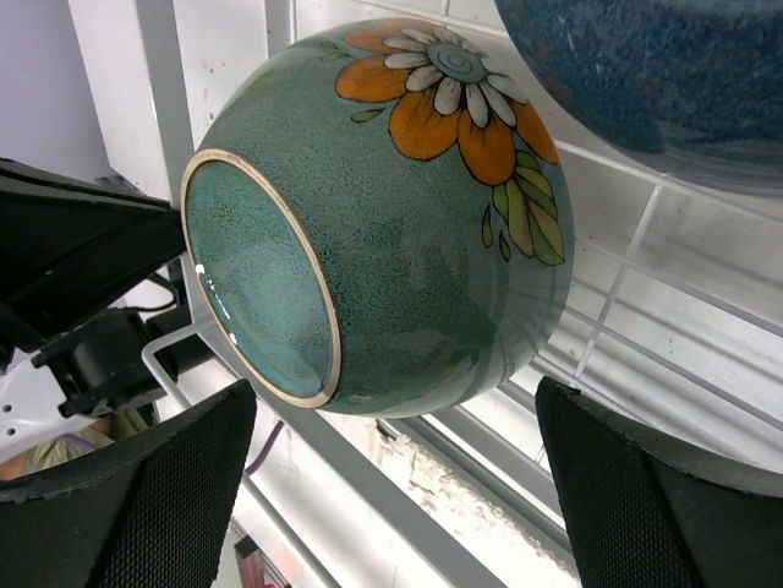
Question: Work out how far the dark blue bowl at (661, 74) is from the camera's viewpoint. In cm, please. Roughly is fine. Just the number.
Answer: 7

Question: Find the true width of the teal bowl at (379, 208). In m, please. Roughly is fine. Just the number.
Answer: 0.14

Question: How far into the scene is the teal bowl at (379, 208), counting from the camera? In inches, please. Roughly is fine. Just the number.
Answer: 5

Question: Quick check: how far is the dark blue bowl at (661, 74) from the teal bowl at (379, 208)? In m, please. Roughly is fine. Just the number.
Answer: 0.07

